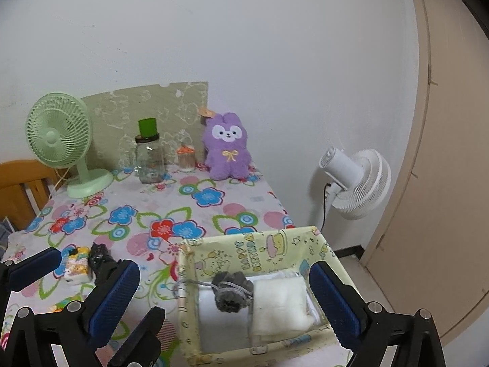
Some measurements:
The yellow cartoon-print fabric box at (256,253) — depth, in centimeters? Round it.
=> That's 28 centimeters.
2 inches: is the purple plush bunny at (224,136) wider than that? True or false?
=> true
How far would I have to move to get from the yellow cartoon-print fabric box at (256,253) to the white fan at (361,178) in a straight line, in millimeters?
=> Close to 578 millimeters.
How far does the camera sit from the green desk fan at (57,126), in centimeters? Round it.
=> Approximately 36 centimeters.
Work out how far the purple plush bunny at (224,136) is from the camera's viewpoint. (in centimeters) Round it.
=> Close to 59 centimeters.
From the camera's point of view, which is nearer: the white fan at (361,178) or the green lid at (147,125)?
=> The green lid is nearer.
